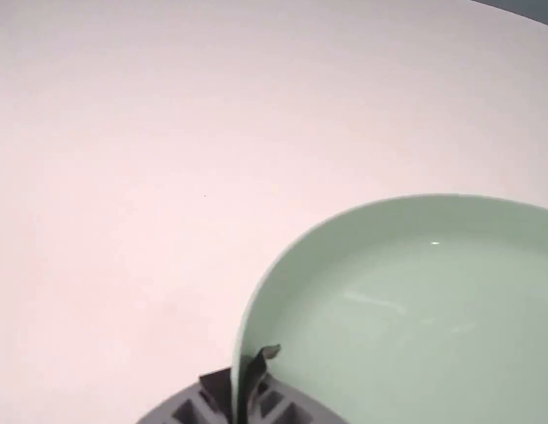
From where the picture was taken, the plate at 537,386 is about 139 millimetres away.
Between the spot at 280,88 and the spot at 519,397, the greater distance from the camera belongs to the spot at 280,88.
The spot at 343,113 sits 310 millimetres from the camera.
The range from the camera to the spot at 384,284 is 166 millimetres.
